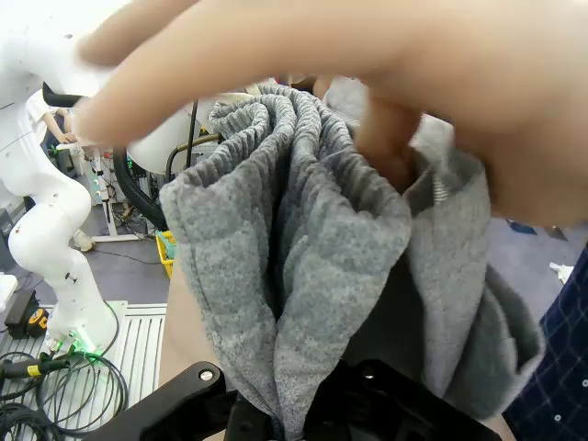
The Euclidean distance from the surface at [84, 348] to the surface at [50, 215] measures 33.8 cm.
The actual distance between the surface at [130, 248] and the surface at [536, 263] is close to 330.6 cm.
The surface at [25, 367] and the surface at [40, 360] are 5.3 cm apart.
The estimated depth of the surface at [50, 215] from the camera is 53.2 cm.
